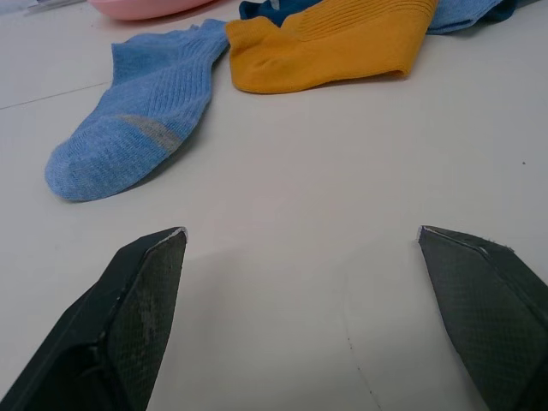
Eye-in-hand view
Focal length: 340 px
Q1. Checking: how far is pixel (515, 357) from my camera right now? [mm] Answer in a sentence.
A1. It's about 62 millimetres away.

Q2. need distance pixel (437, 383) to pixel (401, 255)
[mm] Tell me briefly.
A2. Roughly 36 millimetres.

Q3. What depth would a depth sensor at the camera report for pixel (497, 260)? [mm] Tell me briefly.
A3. Approximately 69 millimetres.

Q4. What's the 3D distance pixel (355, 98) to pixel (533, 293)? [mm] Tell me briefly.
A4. 133 millimetres or so.

